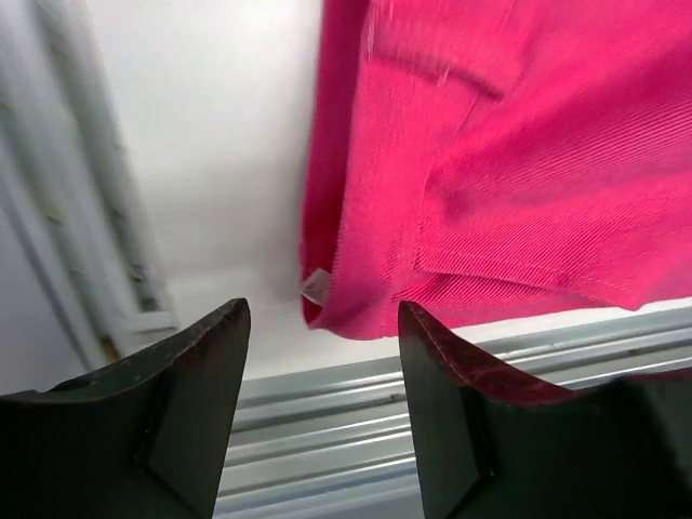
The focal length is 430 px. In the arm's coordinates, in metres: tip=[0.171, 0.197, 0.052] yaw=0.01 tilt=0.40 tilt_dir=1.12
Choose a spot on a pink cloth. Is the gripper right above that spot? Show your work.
Pink cloth: at (501, 172)
Spot straight below the gripper: (312, 272)
Gap right in the picture ≈ 0.072 m
Gap up in the picture ≈ 0.039 m
Picture right, in the arm's axes = (cos(yaw), sin(yaw)) = (cos(0.01), sin(0.01)) = (1.000, 0.010)
Picture up, in the arm's axes = (-sin(yaw), cos(yaw)) = (-0.010, 1.000)
Move = gap right · picture right + gap up · picture up = 0.072 · (1.000, 0.010) + 0.039 · (-0.010, 1.000) = (0.072, 0.040) m
Target = tip + move = (0.171, 0.197) + (0.072, 0.040) = (0.243, 0.237) m
Length of the move = √(0.072² + 0.040²) = 0.082 m
Lined up (within 0.02 m)? 0.082 ≥ 0.02, so no
